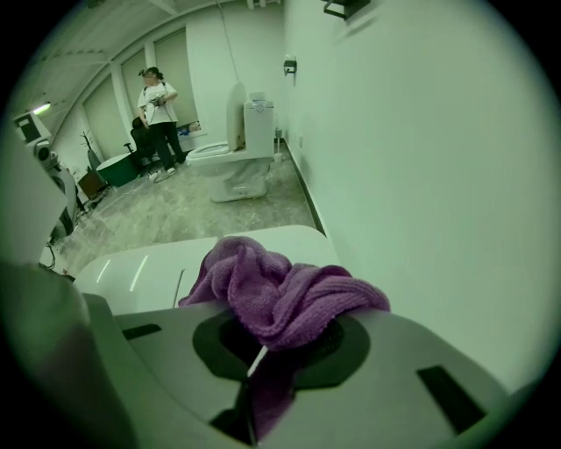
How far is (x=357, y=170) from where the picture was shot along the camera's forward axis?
16.46 inches

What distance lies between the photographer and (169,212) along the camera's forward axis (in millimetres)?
1052

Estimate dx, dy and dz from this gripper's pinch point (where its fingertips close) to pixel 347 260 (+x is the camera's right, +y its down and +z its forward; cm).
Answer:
(30.3, 10.3, 43.9)

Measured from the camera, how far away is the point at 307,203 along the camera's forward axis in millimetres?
1081

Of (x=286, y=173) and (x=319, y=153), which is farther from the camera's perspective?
(x=286, y=173)

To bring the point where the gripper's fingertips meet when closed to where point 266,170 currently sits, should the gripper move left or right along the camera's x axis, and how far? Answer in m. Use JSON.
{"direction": "left", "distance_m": 0.118}

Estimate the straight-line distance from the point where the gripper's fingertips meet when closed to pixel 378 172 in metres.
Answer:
0.414

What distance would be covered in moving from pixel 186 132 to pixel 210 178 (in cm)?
256.5

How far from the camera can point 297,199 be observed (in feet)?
3.659

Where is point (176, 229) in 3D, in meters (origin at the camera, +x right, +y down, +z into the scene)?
(-0.841, 0.034, 0.911)

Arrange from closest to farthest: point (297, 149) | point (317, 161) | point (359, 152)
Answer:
1. point (359, 152)
2. point (317, 161)
3. point (297, 149)

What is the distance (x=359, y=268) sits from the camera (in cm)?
45.7

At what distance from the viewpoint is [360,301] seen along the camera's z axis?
2.89 inches

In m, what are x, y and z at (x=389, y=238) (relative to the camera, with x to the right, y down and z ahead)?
(0.303, 0.039, 0.310)

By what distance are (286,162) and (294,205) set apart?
0.876m

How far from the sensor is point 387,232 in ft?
1.045

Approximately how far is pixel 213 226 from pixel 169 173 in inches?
69.22

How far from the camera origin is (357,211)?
17.94 inches

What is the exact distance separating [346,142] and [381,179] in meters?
0.236

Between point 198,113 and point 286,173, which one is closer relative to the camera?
point 286,173

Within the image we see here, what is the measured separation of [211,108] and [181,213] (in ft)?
7.885

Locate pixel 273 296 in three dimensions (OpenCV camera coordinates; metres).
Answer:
(-0.005, 0.049, 0.084)

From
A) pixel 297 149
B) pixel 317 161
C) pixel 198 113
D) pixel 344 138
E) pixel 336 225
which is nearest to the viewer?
pixel 344 138

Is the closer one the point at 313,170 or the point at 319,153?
the point at 319,153

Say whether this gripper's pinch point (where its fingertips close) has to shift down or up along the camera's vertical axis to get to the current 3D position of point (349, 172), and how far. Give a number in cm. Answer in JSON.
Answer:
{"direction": "up", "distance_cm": 26.0}

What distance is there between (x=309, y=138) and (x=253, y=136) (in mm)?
418

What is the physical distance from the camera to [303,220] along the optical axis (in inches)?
37.67
